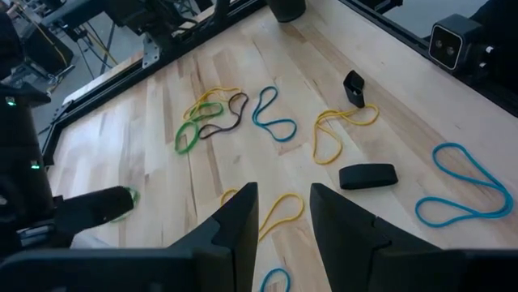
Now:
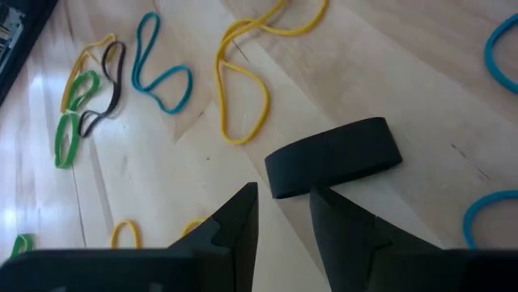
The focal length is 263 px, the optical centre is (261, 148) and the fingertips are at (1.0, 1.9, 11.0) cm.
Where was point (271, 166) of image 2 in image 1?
[340, 173]
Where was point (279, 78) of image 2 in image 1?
[348, 140]
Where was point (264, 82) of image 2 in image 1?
[340, 140]
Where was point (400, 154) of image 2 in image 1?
[397, 178]
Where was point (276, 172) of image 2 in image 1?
[342, 176]
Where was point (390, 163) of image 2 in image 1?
[393, 180]
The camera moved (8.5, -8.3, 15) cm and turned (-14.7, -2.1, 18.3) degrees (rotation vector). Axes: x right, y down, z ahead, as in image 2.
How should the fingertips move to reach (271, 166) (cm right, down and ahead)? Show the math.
Same point in image 1: (340, 173)
Lens distortion: small
Without the rotation = (340, 173) rotated by (14.7, 2.1, -18.3) degrees = (345, 77)
Disparity in y = 77 - 166 = -89 px
Pixels from centre = 77 - 148 = -71 px
Depth = (focal length * move down - pixels from centre * move ahead) / disparity = (263 * (-8.3) - (-71) * 15) / (-89) = (-2182.9 - (-1065)) / (-89) = -1117.9 / (-89) = 12.6 cm
Right of the camera = (x - centre x) * depth / focal length = (271 - 261) * 12.6 / 263 = 0.5 cm
Down from the camera = (y - centre y) * depth / focal length = (166 - 148) * 12.6 / 263 = 0.9 cm
Offset = (right, down, depth) - fingertips = (0.5, 0.9, 12.6) - (1.0, 1.9, 11.0) = (-0.5, -1.0, 1.6) cm
Between the fingers? no
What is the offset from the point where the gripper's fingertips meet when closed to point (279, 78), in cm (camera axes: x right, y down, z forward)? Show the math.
Same point in image 1: (348, 140)
Lens distortion: small
Without the rotation = (348, 140) rotated by (14.7, 2.1, -18.3) degrees = (345, 40)
Disparity in x = 345 - 279 = 66 px
Pixels from centre = 345 - 261 = 84 px
Depth = (focal length * move right - pixels from centre * move ahead) / disparity = (263 * 8.5 - 84 * 15) / 66 = (2235.5 - 1260) / 66 = 975.5 / 66 = 14.8 cm
Right of the camera = (x - centre x) * depth / focal length = (279 - 261) * 14.8 / 263 = 1.0 cm
Down from the camera = (y - centre y) * depth / focal length = (78 - 148) * 14.8 / 263 = -3.9 cm
Offset = (right, down, depth) - fingertips = (1.0, -3.9, 14.8) - (1.0, 1.9, 11.0) = (0.0, -5.8, 3.8) cm
Between the fingers? no
